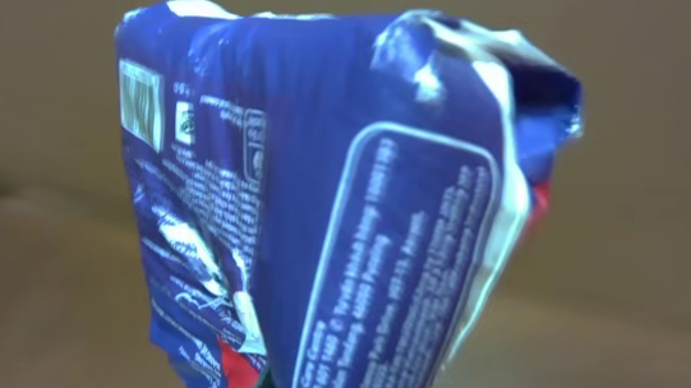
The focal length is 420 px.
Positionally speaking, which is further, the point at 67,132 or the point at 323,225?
the point at 67,132

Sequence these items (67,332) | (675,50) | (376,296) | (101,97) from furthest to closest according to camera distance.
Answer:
(67,332)
(101,97)
(675,50)
(376,296)

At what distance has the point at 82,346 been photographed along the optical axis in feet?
1.841

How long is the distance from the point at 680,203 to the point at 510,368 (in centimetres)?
26.5

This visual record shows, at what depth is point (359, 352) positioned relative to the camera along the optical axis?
0.217 feet

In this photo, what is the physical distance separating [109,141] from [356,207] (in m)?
0.596

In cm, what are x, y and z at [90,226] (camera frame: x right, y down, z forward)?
(-45.1, 5.7, 70.7)

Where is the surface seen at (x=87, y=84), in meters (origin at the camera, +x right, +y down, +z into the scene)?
(-0.311, -0.132, 0.486)

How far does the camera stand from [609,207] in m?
0.450

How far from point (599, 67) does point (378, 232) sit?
14.49 inches

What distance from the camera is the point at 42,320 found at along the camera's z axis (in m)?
0.592

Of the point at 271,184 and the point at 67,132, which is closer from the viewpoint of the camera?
the point at 271,184

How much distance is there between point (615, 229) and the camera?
47.0 centimetres

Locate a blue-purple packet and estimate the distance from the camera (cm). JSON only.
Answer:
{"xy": [331, 193], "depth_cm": 6.6}

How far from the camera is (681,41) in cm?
32.5

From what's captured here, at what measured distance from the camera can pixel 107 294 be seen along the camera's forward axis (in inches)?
24.39

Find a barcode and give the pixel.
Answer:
(141, 102)

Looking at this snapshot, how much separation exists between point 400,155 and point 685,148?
44.3cm

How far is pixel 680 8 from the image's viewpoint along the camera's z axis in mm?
310
